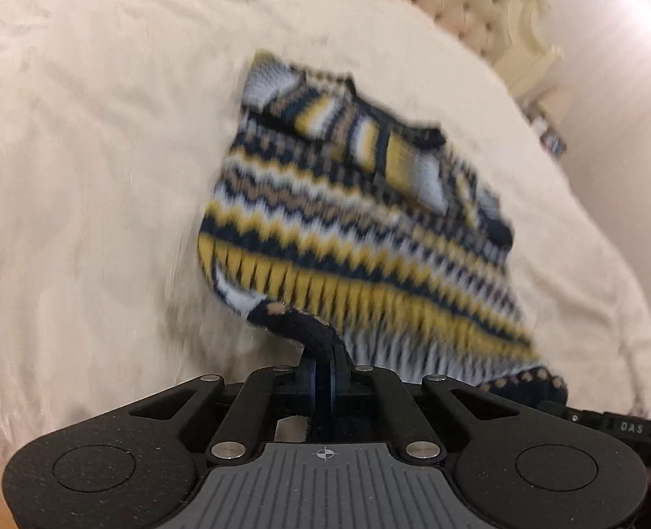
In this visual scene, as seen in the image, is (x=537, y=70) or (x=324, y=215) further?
(x=537, y=70)

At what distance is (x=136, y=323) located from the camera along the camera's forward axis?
168 millimetres

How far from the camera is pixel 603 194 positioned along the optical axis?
4.616 ft

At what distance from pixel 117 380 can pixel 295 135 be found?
26.1cm

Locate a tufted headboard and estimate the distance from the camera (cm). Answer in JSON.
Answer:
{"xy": [483, 23], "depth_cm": 119.4}

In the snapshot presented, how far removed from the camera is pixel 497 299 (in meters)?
0.341

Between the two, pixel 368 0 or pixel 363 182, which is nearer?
pixel 363 182

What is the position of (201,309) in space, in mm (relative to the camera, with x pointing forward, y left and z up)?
(190, 75, -26)

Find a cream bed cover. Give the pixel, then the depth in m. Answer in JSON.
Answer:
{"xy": [85, 180], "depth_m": 0.187}

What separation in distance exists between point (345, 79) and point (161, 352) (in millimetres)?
444

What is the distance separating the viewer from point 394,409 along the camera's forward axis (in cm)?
7.7

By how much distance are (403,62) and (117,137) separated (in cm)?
69.5

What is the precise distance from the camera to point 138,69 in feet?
0.851

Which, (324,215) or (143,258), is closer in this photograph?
(143,258)

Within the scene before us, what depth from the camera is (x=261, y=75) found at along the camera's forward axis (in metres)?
0.326

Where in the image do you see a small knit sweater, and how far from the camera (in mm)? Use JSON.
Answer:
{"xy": [372, 229], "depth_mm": 282}

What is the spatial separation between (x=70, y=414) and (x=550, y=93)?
7.144 feet

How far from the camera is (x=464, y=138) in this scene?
581 mm

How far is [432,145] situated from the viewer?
465 mm

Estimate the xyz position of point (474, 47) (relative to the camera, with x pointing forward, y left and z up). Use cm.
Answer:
(130.9, -75.5, 112.3)
